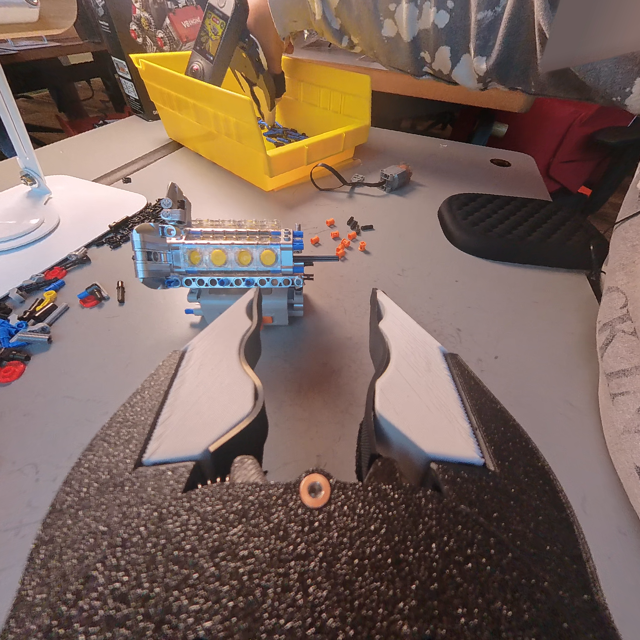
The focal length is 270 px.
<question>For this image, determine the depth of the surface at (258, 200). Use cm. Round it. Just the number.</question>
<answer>35</answer>
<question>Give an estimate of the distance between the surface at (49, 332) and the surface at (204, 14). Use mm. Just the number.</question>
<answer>410</answer>
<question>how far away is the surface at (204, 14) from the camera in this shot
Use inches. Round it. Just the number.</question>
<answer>13</answer>
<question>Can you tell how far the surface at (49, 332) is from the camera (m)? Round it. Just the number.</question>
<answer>0.21</answer>
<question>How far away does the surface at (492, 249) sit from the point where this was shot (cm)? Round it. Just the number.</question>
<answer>29</answer>
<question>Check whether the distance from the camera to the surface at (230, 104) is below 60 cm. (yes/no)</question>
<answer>Yes</answer>
